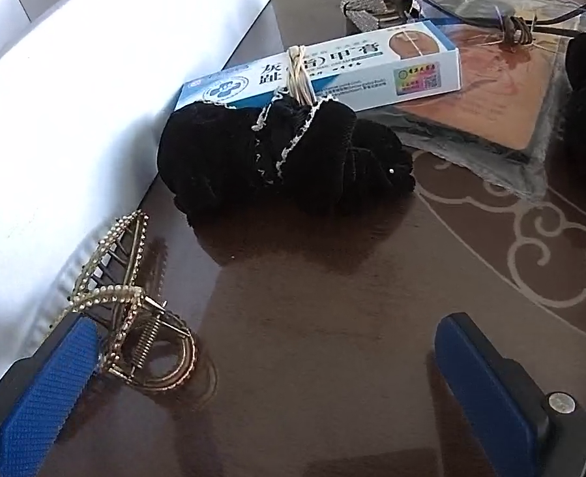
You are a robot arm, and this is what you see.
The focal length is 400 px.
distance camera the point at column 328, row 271 15.3 cm.
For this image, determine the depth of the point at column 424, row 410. 11.6 cm.
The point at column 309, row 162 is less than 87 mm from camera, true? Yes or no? No.
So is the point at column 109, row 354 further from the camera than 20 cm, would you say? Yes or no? No.
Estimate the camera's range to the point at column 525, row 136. 15.6 cm.
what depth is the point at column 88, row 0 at 13.0 cm.
